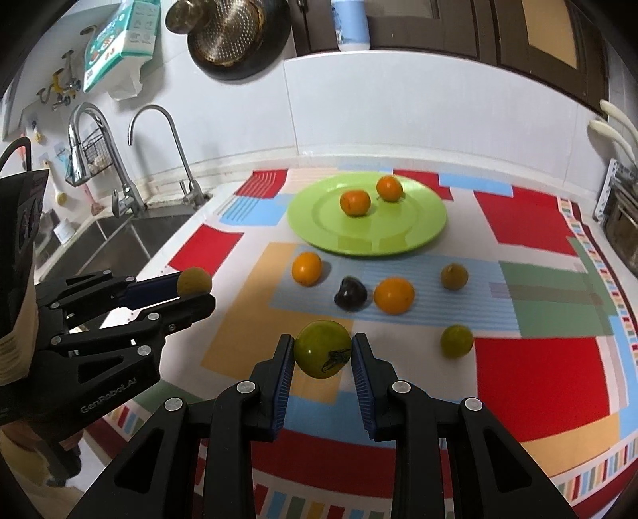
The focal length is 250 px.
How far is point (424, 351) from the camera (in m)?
0.184
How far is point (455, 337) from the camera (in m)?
0.164
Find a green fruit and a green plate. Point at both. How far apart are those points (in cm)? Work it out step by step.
Green fruit: pixel (323, 349), depth ≈ 10.5 cm
Green plate: pixel (399, 244), depth ≈ 26.0 cm
Offset in the image plane ≈ 10.7 cm
Depth offset = 26.0 − 10.5 = 15.5 cm
Distance = √(offset in the image plane² + depth offset²) = √(10.7² + 15.5²) = 18.8 cm
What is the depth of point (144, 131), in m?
0.457
